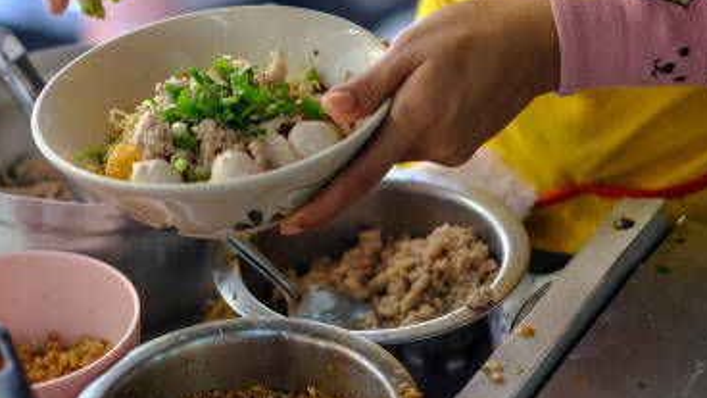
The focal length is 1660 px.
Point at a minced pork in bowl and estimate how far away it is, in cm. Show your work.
Location: (402, 216)
Edge pixels: (214, 250), (513, 285)
Size in pixels = √((513 − 214)² + (285 − 250)²) = 301 px
True size ≈ 16.3 cm
Distance from the camera = focal length × true size ÷ size in pixels = 1660 × 16.3 ÷ 301 = 89.9 cm
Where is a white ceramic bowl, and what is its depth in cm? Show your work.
Location: (202, 49)
Edge pixels: (37, 145), (383, 52)
Size in pixels = √((383 − 37)² + (145 − 52)²) = 358 px
True size ≈ 18.2 cm
Distance from the camera = focal length × true size ÷ size in pixels = 1660 × 18.2 ÷ 358 = 84.4 cm
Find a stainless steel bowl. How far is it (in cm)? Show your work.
Location: (239, 372)
Edge pixels: (81, 395), (400, 364)
Size in pixels = √((400 − 81)² + (395 − 364)²) = 321 px
True size ≈ 15.1 cm
Distance from the camera = focal length × true size ÷ size in pixels = 1660 × 15.1 ÷ 321 = 78.1 cm
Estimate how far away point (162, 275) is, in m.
0.875
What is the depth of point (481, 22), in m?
0.798
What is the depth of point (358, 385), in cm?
78.2
